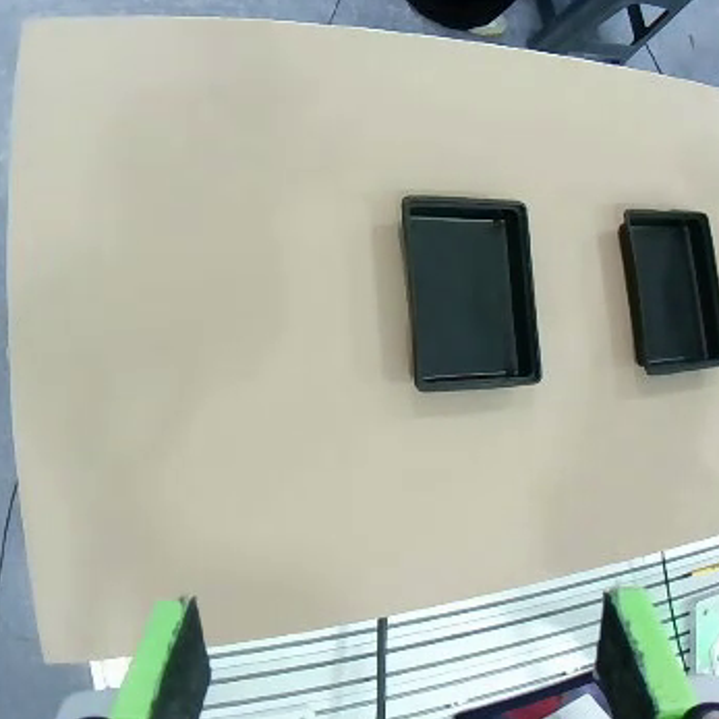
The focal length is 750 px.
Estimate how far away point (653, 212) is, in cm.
82.4
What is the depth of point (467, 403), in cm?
74.4
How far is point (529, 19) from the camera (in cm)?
186.6
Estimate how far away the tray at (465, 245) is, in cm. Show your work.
Real size ≈ 18.7 cm
Edges: (463, 199), (478, 387)
Size in the image = √((478 - 463)² + (387 - 199)²) = 189 px
Distance = focal length · real size / size in the image = 750 · 18.7 / 189 = 74.2 cm
